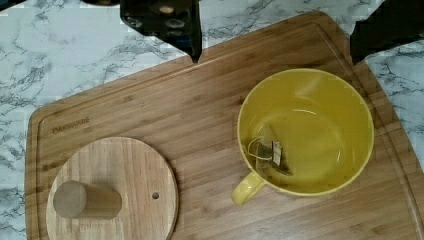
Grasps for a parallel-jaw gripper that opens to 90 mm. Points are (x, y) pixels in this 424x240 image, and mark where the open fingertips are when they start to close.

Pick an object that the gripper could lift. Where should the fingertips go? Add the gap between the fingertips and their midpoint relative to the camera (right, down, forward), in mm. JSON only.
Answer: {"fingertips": [[81, 232], [98, 173]], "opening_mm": 53, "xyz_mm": [-116, 78, 284]}

